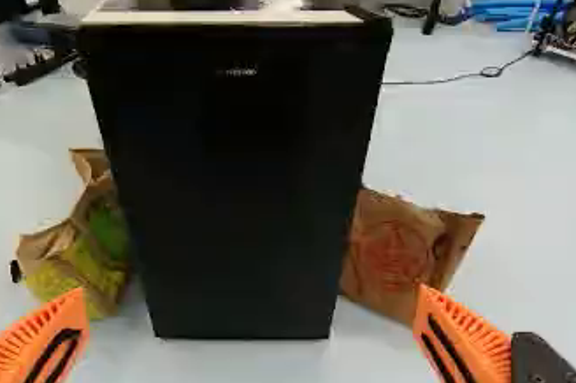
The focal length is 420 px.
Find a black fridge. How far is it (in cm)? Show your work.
Location: (230, 164)
Edges: (108, 151), (366, 151)
Apparent span = 366 − 108 = 258 px
Physical span ≈ 44.2 cm
Depth = focal length × physical span ÷ apparent span = 420 × 44.2 ÷ 258 = 72.0 cm
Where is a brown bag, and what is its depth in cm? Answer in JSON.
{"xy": [392, 259], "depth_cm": 108.9}
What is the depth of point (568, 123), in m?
1.925
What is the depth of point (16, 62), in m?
2.566
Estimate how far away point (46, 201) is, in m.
1.539
